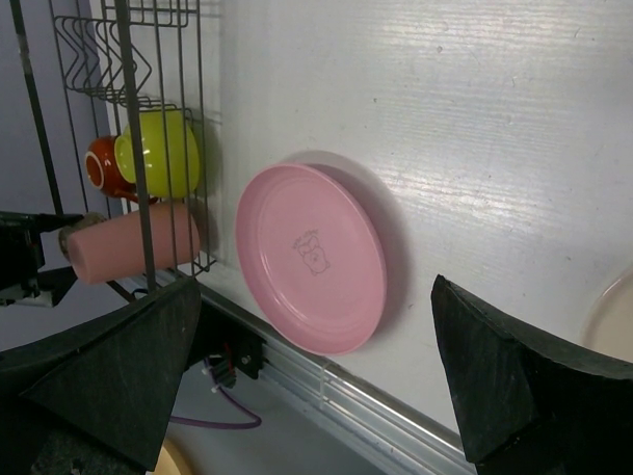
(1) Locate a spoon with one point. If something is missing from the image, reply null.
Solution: null
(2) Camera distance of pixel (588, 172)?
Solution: 24.5cm
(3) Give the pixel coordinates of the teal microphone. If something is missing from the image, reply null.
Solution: null
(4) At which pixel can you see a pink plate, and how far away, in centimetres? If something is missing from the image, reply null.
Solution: (312, 259), 42.4cm
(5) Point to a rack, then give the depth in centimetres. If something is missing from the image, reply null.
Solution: (133, 114), 36.6cm
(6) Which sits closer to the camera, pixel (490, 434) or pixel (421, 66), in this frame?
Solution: Pixel (490, 434)
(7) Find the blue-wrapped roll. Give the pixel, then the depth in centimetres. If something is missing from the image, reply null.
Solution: null
